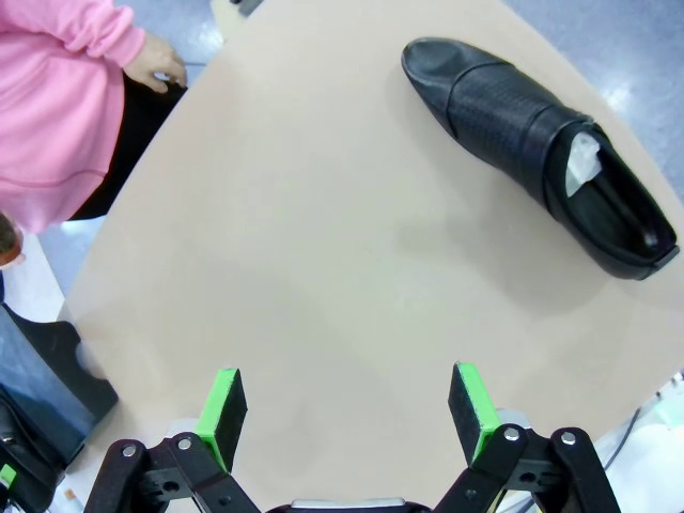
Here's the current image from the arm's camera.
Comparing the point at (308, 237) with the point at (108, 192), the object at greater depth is the point at (108, 192).
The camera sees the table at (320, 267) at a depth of 38.4 centimeters.
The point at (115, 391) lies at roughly 52.1 centimeters from the camera.
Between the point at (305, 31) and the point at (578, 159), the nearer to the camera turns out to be the point at (578, 159).
